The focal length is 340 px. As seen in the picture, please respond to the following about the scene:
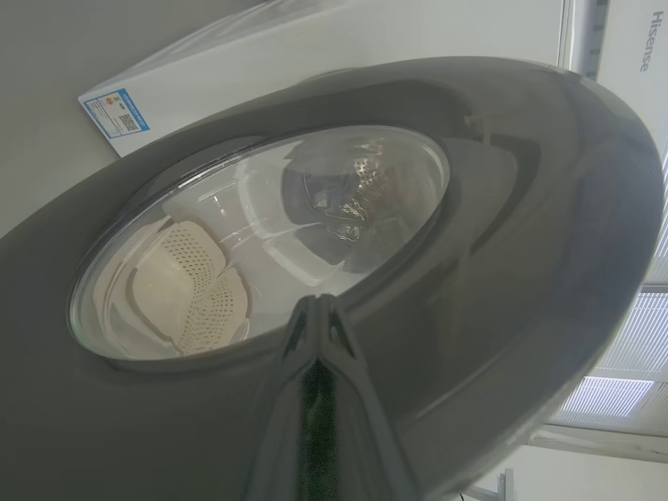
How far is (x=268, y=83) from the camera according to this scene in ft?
1.449

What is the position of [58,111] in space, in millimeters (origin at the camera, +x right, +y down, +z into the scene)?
(-445, -225, 524)

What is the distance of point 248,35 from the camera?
0.408 metres

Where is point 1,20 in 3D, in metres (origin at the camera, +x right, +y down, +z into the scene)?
(-0.486, -0.336, 0.451)

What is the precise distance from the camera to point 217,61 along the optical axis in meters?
0.443

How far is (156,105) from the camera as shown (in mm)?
528

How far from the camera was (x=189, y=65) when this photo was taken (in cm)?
45.8

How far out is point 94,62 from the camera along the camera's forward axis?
1.855 feet

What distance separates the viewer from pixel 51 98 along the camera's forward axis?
514 mm

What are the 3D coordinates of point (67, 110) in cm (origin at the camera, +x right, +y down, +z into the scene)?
(-43.9, -23.0, 53.6)

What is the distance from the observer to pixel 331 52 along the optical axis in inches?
15.47

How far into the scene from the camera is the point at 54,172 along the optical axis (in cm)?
51.9
